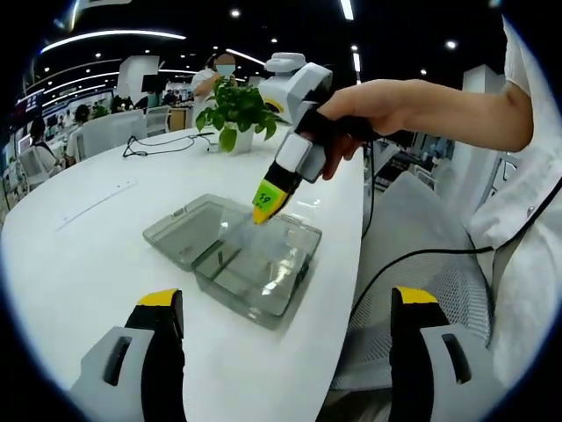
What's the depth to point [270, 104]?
Around 7.3 inches.

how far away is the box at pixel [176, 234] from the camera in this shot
Around 9.7 inches.

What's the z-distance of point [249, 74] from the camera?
Around 167.9 inches.

